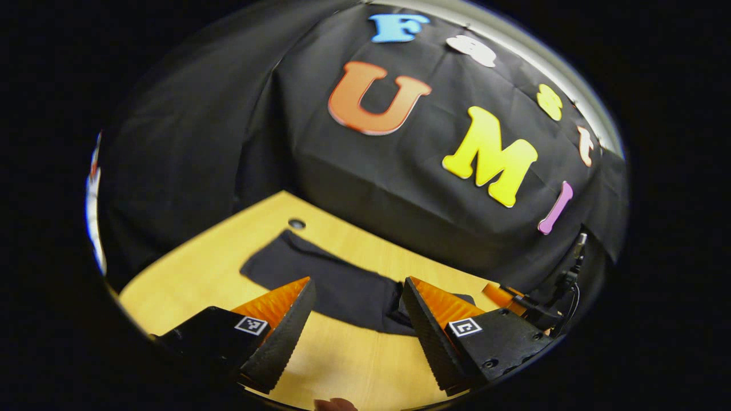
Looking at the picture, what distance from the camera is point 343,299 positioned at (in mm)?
318

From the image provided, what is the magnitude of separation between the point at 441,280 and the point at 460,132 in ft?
1.825

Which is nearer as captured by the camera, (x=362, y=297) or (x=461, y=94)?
(x=362, y=297)

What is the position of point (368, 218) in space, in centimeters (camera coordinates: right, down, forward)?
(1.2, 3.7, 62.4)

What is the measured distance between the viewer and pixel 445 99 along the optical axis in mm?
457

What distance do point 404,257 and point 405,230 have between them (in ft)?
0.348

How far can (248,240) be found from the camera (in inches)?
14.00

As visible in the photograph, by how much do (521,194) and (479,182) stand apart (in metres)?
0.219

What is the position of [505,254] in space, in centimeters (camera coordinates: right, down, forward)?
(62.4, 23.1, 60.6)

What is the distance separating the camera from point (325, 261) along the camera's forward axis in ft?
1.305

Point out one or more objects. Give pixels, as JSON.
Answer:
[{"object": "wooden table", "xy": [188, 274]}]

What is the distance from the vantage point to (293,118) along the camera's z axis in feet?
1.725

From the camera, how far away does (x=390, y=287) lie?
1.271ft

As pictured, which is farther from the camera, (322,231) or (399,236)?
(399,236)

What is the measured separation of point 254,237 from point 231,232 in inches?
2.48

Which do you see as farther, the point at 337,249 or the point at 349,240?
the point at 349,240

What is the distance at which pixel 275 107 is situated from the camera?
0.511 m

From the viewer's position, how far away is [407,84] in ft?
1.515
